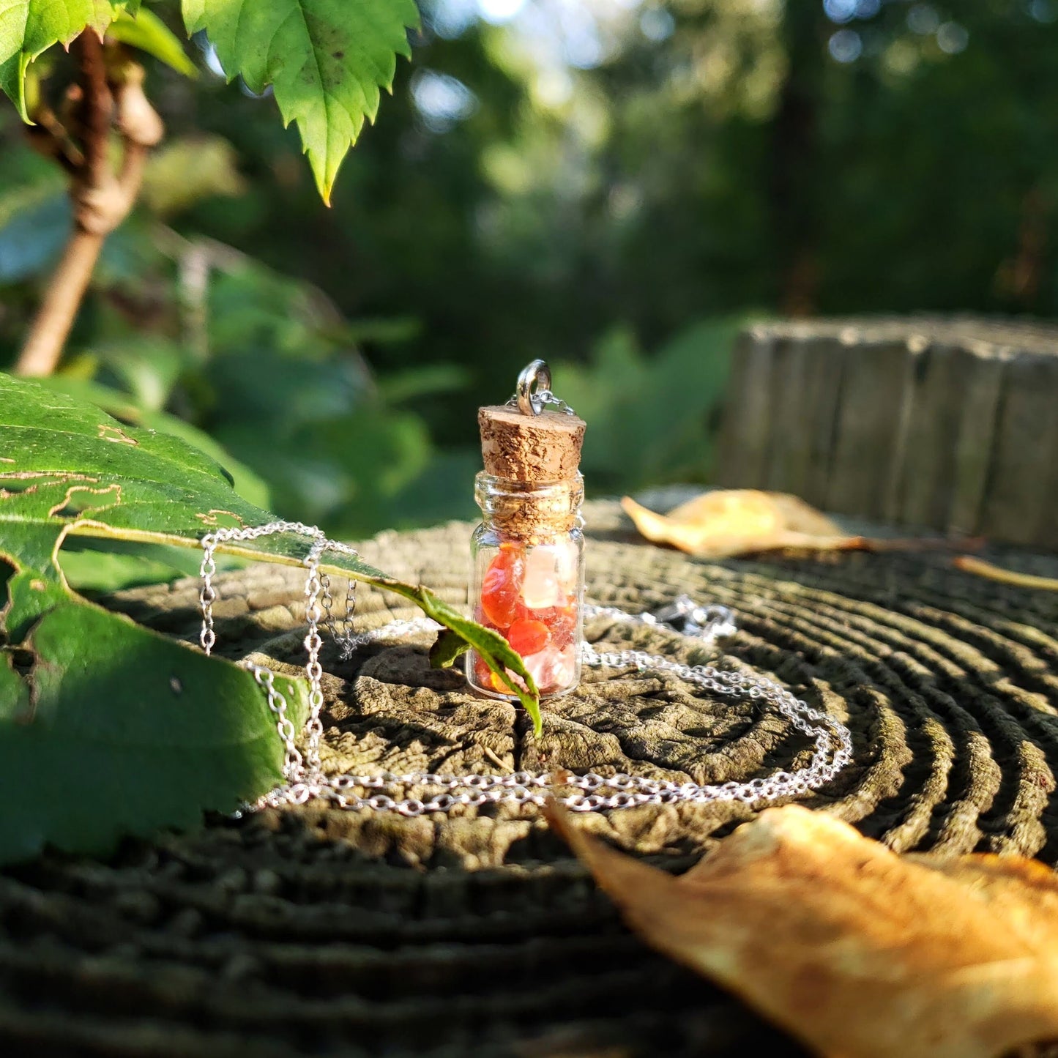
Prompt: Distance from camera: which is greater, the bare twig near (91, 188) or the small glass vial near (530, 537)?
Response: bare twig

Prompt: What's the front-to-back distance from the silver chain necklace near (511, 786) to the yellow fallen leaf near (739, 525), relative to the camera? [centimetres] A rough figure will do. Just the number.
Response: 8

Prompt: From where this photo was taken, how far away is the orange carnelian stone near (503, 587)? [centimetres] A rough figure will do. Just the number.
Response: 15

